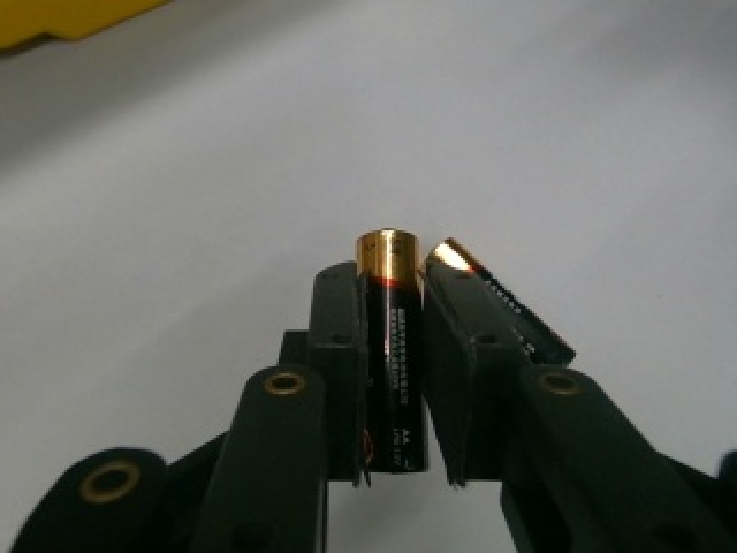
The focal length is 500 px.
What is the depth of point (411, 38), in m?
0.211
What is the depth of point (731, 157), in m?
0.192
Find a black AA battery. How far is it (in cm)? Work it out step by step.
Location: (388, 247)
Edge pixels: (386, 229), (398, 470)
Size in the image = sqrt((398 - 386)**2 + (470 - 229)**2) = 241 px
Actual size ~ 5.0 cm
Distance from the camera = focal length * actual size / size in the image = 500 * 5.0 / 241 = 10.4 cm
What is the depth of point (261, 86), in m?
0.192
